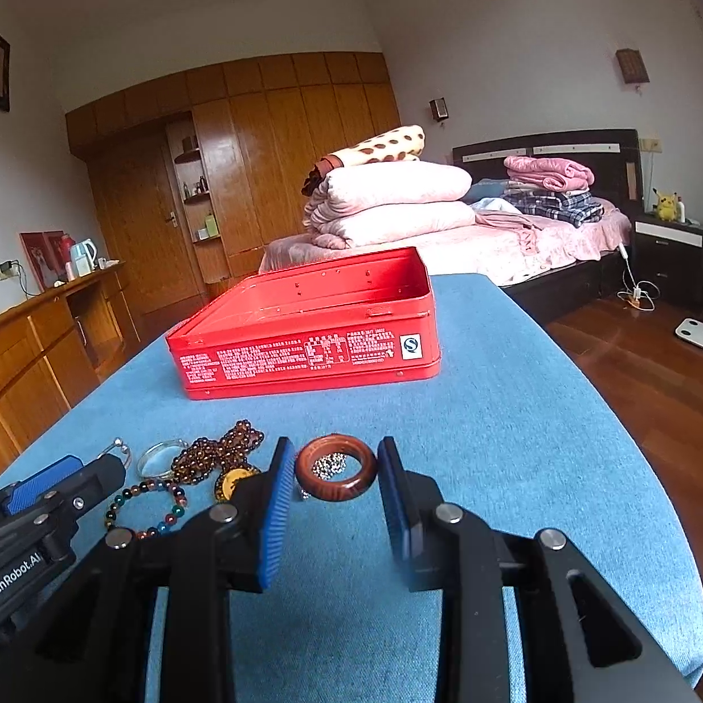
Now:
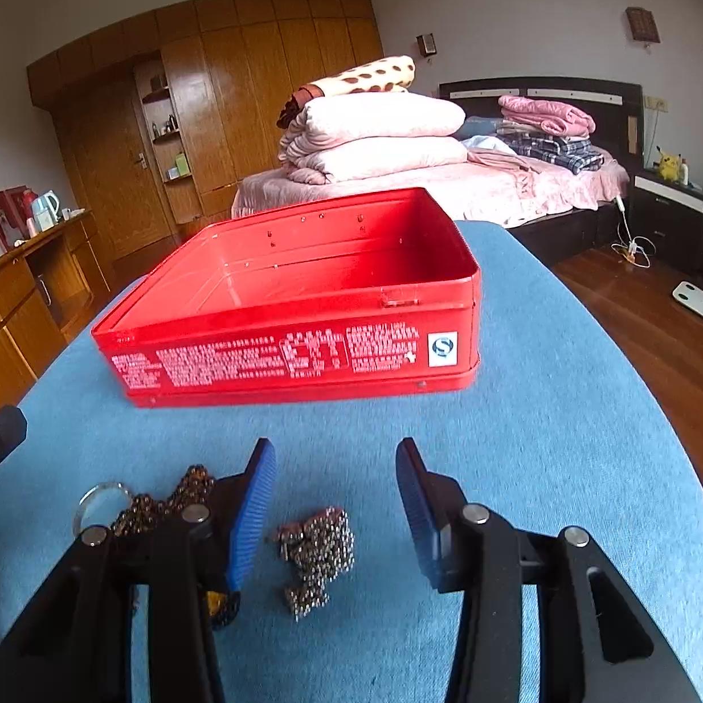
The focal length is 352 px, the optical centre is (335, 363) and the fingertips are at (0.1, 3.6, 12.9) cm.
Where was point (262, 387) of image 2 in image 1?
[290, 377]
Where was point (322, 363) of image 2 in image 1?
[331, 358]
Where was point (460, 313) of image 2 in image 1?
[420, 320]
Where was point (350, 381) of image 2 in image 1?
[350, 371]
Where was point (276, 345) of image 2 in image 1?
[302, 346]
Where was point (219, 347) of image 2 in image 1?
[263, 348]
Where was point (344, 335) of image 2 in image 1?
[346, 338]
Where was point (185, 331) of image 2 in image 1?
[241, 336]
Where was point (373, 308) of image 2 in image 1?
[363, 318]
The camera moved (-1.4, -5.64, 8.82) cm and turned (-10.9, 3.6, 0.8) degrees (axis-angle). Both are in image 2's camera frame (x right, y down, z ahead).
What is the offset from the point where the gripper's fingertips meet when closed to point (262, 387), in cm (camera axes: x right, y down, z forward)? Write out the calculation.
Match in image 1: (290, 377)
Lens distortion: small
With the camera's turn undone = (290, 377) rotated by (10.9, -3.6, -0.8) degrees = (266, 310)
Parallax in y = 310 - 387 = -77 px
Pixels from centre = 310 - 363 = -53 px
Depth = (focal length * move down - pixels from centre * move ahead) / parallax = (352 * (-5.64) - (-53) * 8.82) / (-77) = (-1985.28 - (-467.46)) / (-77) = -1517.82 / (-77) = 19.7 cm
Right of the camera = (x - centre x) * depth / focal length = (262 - 335) * 19.7 / 352 = -4.1 cm
Down from the camera = (y - centre y) * depth / focal length = (387 - 363) * 19.7 / 352 = 1.3 cm
Offset = (right, down, depth) - fingertips = (-4.1, 1.3, 19.7) - (0.1, 3.6, 12.9) = (-4.2, -2.3, 6.8) cm
Is that point where the fingertips would close? no
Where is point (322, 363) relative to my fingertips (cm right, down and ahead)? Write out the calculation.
Match in image 1: (331, 358)
Lens distortion: small
With the camera's turn undone = (331, 358) rotated by (10.9, -3.6, -0.8) degrees = (308, 290)
Parallax in y = 290 - 363 = -73 px
Pixels from centre = 290 - 363 = -73 px
Depth = (focal length * move down - pixels from centre * move ahead) / parallax = (352 * (-5.64) - (-73) * 8.82) / (-73) = (-1985.28 - (-643.86)) / (-73) = -1341.42 / (-73) = 18.4 cm
Right of the camera = (x - centre x) * depth / focal length = (322 - 335) * 18.4 / 352 = -0.7 cm
Down from the camera = (y - centre y) * depth / focal length = (363 - 363) * 18.4 / 352 = 0.0 cm
Offset = (right, down, depth) - fingertips = (-0.7, 0.0, 18.4) - (0.1, 3.6, 12.9) = (-0.8, -3.6, 5.5) cm
Is that point where the fingertips would close? no
